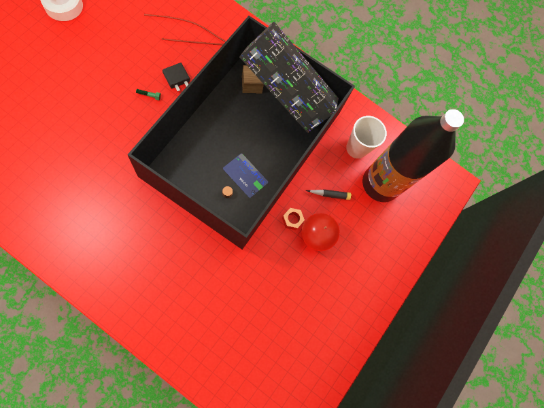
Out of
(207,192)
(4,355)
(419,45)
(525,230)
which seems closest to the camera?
(525,230)

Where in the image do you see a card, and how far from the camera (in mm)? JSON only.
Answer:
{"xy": [245, 175], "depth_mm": 952}

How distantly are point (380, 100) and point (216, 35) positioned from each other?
48.40 inches

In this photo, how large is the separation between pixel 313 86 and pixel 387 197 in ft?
0.908

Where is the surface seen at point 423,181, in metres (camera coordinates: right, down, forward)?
(0.336, -0.050, 1.004)

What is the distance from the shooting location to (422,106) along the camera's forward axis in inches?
83.08

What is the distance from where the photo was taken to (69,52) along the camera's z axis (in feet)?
3.225

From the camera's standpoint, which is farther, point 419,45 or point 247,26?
point 419,45

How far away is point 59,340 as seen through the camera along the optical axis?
164.8 cm

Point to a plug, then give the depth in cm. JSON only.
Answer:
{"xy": [176, 76], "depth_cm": 98.0}

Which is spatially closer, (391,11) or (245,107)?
(245,107)

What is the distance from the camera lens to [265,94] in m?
1.011

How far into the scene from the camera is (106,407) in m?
1.607

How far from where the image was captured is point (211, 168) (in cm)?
94.7

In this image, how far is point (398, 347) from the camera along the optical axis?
93.7cm

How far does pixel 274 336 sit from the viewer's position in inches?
34.41

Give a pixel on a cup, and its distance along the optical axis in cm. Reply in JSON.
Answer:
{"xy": [366, 134], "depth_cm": 98.7}

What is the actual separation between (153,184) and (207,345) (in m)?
0.326

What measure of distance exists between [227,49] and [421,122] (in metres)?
0.420

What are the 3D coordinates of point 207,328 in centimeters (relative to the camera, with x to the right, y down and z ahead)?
(-12.3, 23.5, 86.3)

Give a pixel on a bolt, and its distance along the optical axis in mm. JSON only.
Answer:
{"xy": [149, 94], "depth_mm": 966}
